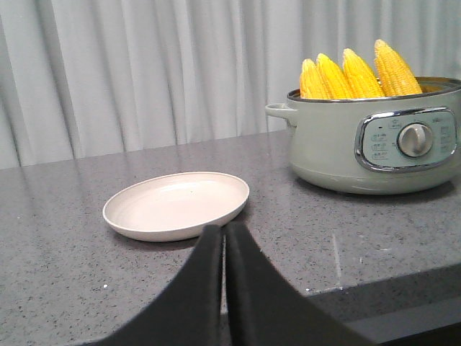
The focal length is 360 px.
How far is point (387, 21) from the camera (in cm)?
91.8
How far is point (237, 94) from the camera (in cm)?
91.1
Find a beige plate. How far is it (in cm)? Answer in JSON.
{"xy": [177, 203], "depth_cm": 52.1}
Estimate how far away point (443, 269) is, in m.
0.33
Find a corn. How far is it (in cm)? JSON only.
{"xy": [358, 71], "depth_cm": 60.1}
